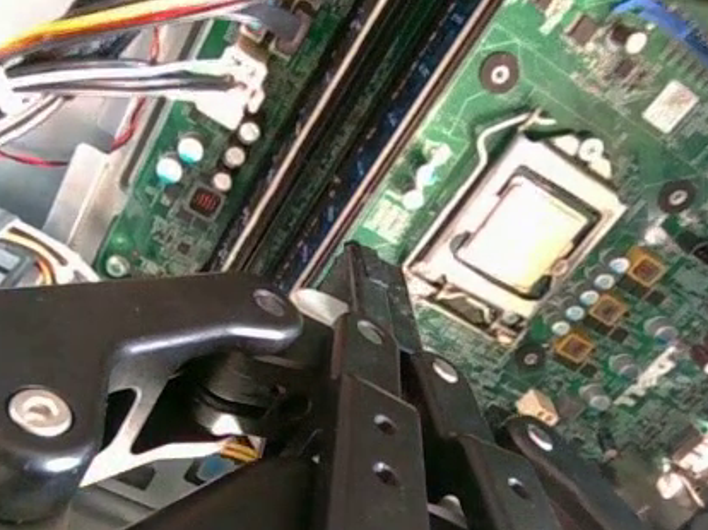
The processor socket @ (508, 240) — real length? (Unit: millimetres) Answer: I'd guess 66 millimetres.
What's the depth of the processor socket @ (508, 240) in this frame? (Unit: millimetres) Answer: 225 millimetres.
